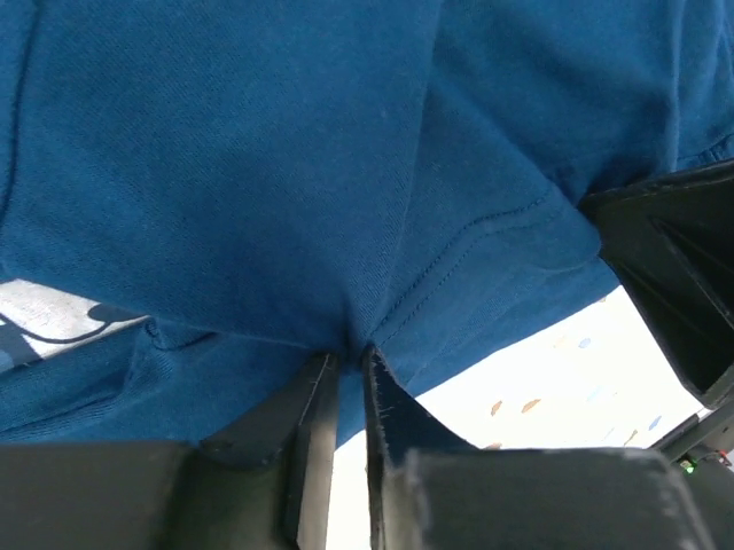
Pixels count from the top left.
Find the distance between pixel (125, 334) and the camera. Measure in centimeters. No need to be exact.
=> 12 cm
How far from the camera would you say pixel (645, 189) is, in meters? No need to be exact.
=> 0.13 m
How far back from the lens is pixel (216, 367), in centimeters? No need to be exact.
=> 13 cm
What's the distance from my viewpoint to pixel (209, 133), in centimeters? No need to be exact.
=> 9 cm
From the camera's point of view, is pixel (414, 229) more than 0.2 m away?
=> no
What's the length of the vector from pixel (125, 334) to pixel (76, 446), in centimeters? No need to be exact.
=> 9 cm
